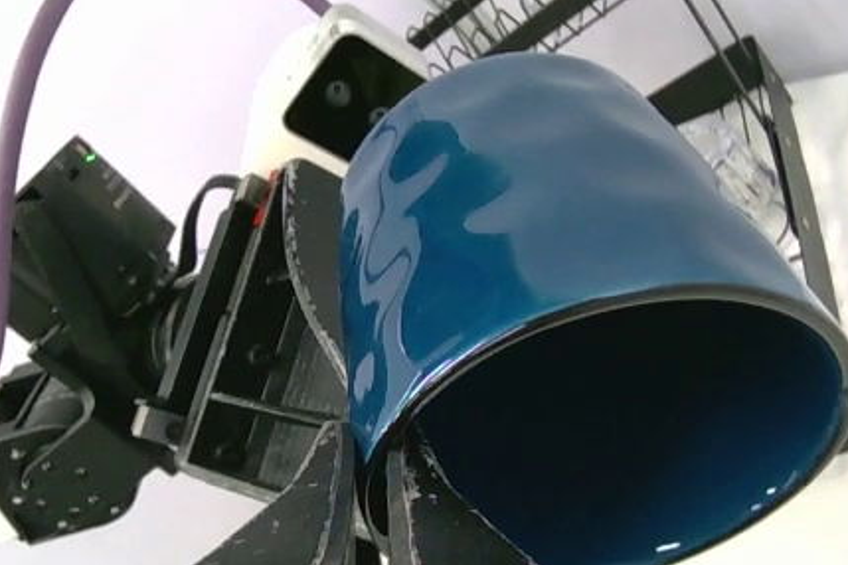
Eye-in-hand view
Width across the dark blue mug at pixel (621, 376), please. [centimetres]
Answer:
7 cm.
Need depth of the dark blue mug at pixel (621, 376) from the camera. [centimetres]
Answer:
18 cm.
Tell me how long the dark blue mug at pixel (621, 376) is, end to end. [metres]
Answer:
0.11 m.
